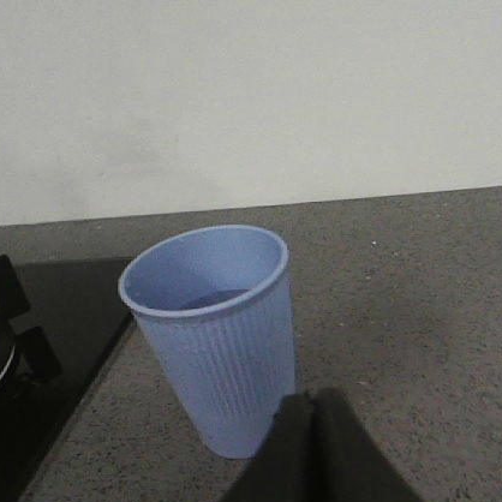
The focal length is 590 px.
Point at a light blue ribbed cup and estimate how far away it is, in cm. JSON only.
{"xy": [205, 293], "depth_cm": 32.6}
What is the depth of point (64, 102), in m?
0.561
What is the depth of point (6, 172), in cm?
60.7
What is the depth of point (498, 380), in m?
0.341
